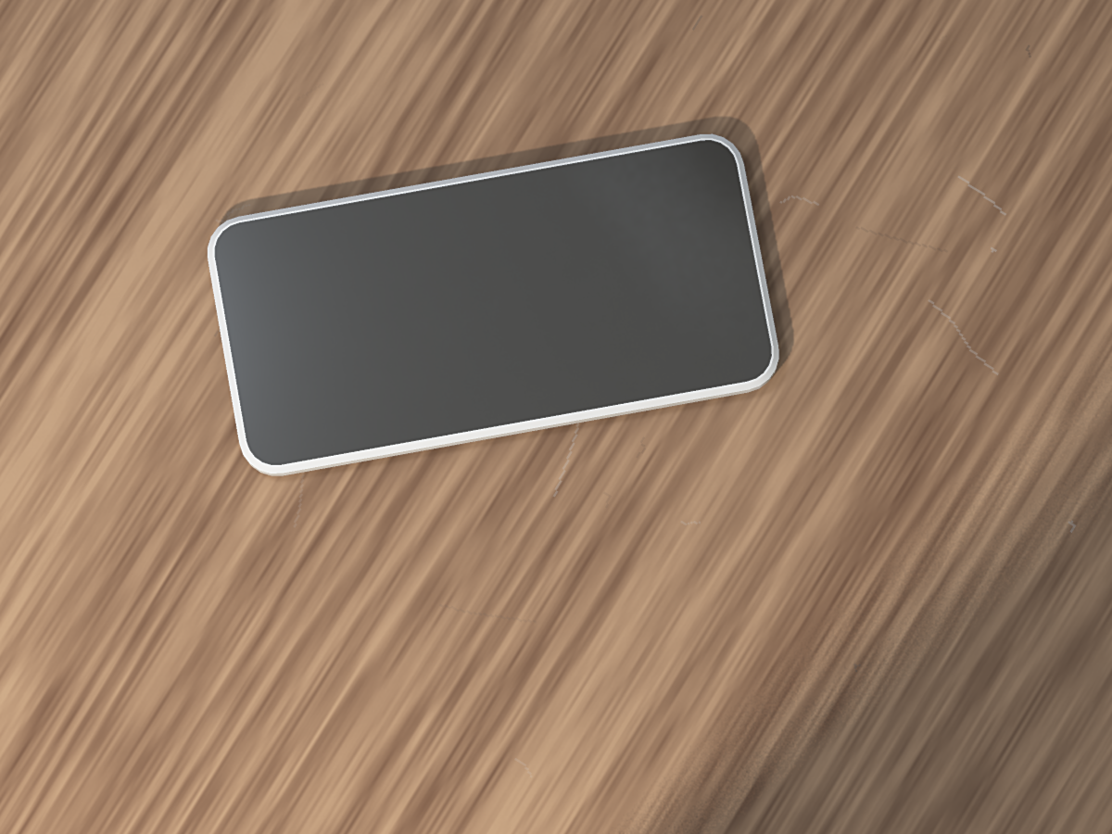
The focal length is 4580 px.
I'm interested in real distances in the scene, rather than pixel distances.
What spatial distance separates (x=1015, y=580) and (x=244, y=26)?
0.851ft

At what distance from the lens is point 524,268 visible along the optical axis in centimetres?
123.8

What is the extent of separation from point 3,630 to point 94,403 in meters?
0.066

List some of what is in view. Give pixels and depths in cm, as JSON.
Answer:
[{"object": "phone", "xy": [492, 305], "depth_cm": 123.7}]

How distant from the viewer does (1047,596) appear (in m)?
1.233

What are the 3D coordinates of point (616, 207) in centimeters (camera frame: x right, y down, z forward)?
(1.6, -5.7, 124.1)

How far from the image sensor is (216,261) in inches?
48.79

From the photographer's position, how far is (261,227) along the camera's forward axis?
1241mm

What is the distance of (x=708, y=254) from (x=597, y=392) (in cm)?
4.8

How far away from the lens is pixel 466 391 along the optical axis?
1234 millimetres

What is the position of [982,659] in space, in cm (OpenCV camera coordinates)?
(11.5, 6.5, 123.0)

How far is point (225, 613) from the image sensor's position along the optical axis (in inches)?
48.57

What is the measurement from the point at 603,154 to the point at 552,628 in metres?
0.130

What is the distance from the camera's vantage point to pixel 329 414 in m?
1.233

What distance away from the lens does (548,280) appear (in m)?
1.238
